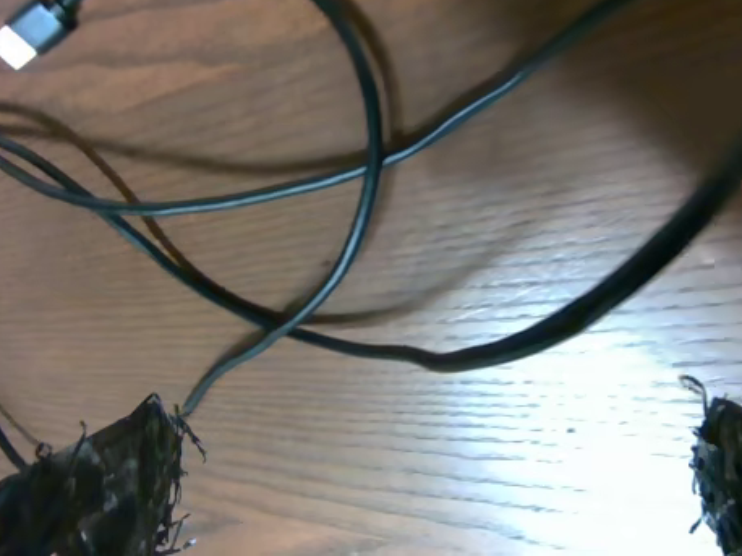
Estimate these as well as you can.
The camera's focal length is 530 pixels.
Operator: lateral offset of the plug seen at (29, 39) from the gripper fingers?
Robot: 15.1 centimeters to the left
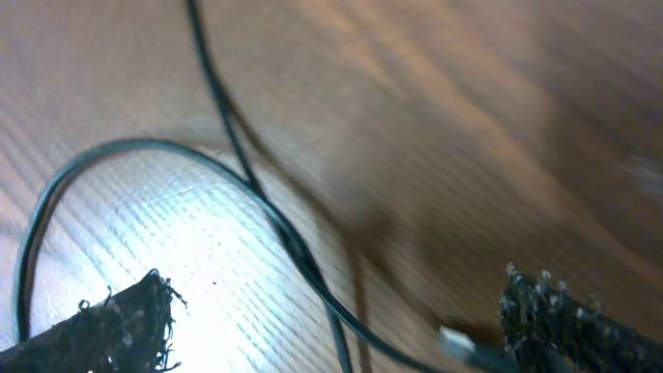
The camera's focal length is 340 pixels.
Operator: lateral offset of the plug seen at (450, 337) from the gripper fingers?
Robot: 5.7 centimeters to the right
